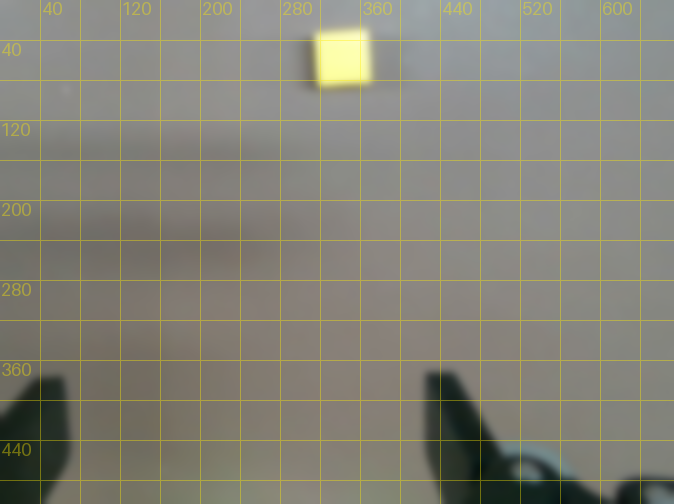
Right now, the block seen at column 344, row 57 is 43 cm from the gripper tips.
